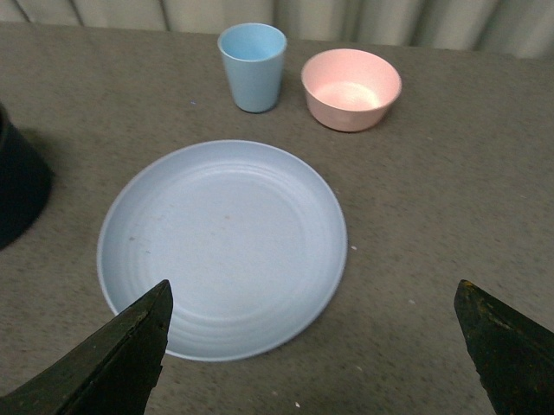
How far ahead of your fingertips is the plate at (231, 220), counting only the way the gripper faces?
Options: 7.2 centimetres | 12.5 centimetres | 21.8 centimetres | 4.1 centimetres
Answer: 21.8 centimetres
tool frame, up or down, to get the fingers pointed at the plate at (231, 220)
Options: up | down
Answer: down
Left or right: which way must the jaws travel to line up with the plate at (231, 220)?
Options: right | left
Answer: left
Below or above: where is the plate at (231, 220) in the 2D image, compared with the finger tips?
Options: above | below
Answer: above
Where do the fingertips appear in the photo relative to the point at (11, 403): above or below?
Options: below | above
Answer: above
